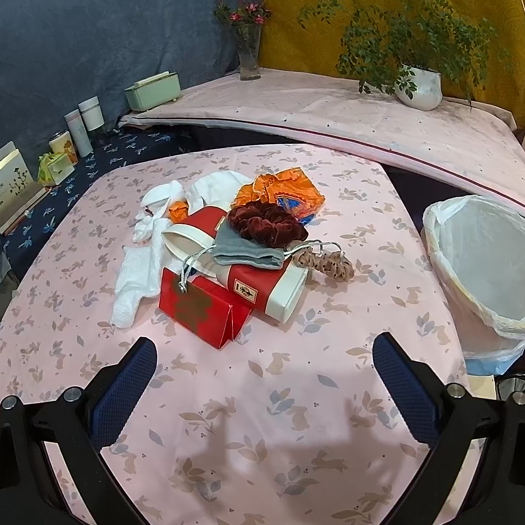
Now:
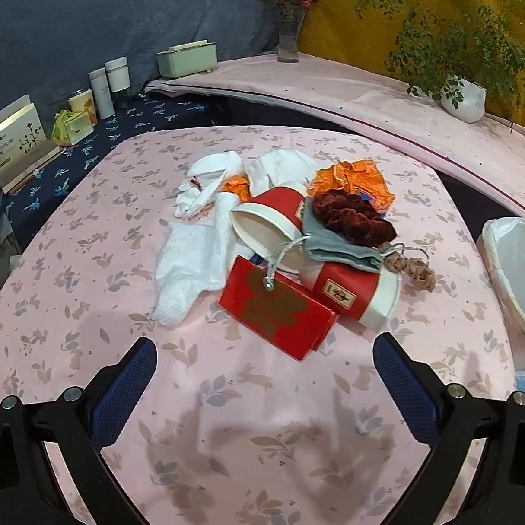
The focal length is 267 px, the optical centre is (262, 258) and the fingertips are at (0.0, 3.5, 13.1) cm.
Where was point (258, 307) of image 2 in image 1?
[182, 307]
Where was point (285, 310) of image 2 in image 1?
[201, 308]
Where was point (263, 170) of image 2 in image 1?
[197, 194]
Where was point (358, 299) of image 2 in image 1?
[260, 294]
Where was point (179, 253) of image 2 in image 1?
[132, 271]
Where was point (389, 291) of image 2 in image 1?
[291, 284]
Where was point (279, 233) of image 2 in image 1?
[198, 246]
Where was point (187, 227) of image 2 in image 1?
[137, 250]
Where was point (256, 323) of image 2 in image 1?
[184, 320]
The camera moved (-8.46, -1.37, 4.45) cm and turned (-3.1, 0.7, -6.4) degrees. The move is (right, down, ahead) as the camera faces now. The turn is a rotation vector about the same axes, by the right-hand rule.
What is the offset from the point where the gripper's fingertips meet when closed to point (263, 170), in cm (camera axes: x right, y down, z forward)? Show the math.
In image 1: (197, 194)
Lens distortion: small
With the camera's turn undone = (197, 194) rotated by (3.1, -0.7, 6.4) degrees = (201, 171)
Disparity in x = 201 - 263 = -62 px
Pixels from centre = 201 - 262 = -61 px
Depth = (focal length * move right - pixels from centre * move ahead) / disparity = (267 * (-8.46) - (-61) * 4.45) / (-62) = (-2258.82 - (-271.45)) / (-62) = -1987.37 / (-62) = 32.1 cm
Right of the camera ≈ 0.1 cm
Down from the camera ≈ -11.0 cm
Offset = (right, down, depth) - fingertips = (0.1, -11.0, 32.1) - (0.0, 3.5, 13.1) = (0.1, -14.5, 19.0) cm
Between the fingers? no
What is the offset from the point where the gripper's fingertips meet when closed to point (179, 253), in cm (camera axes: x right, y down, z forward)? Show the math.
In image 1: (132, 271)
Lens distortion: too large to triangulate
Depth by eye ≈ 25.7 cm
Right of the camera ≈ -8.3 cm
Down from the camera ≈ -0.5 cm
Offset = (right, down, depth) - fingertips = (-8.3, -0.5, 25.7) - (0.0, 3.5, 13.1) = (-8.3, -4.0, 12.6) cm
Between the fingers? no
